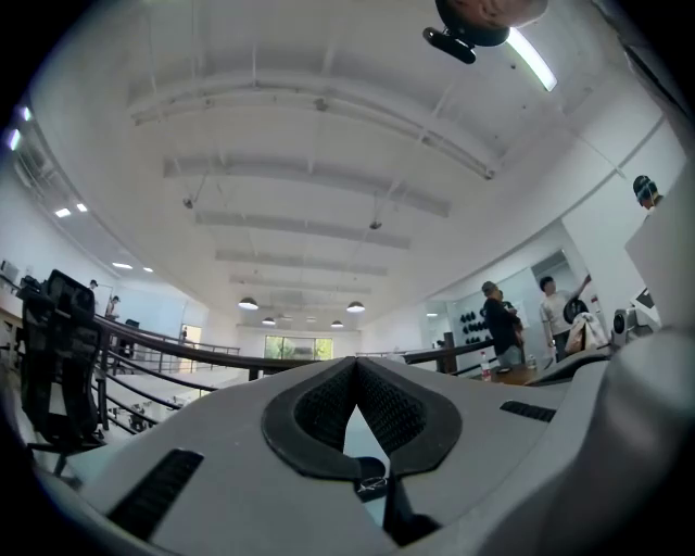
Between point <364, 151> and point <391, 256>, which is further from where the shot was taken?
Looks like point <391, 256>.
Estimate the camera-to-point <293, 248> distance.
The depth is 4.02 meters.
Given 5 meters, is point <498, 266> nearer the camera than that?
yes
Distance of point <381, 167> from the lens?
Depth: 2.36 meters.
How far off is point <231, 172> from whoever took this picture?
Depth: 2.07 meters.
